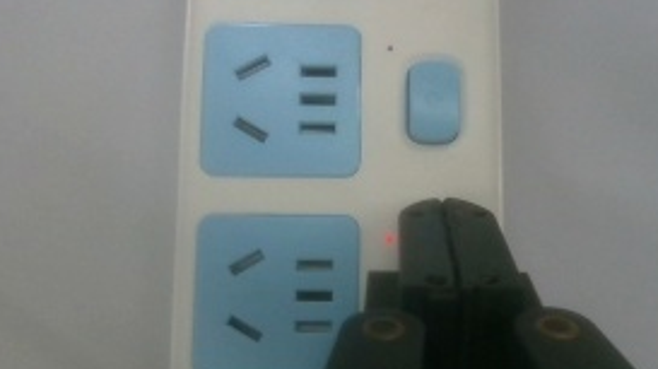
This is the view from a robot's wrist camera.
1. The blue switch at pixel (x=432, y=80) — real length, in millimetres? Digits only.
18
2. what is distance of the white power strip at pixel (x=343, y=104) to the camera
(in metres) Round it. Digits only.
0.11
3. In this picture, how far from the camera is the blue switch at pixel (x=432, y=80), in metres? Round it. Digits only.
0.11
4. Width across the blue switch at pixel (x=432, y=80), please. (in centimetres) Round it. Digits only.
1
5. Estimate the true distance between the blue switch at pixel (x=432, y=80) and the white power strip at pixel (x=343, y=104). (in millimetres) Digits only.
20
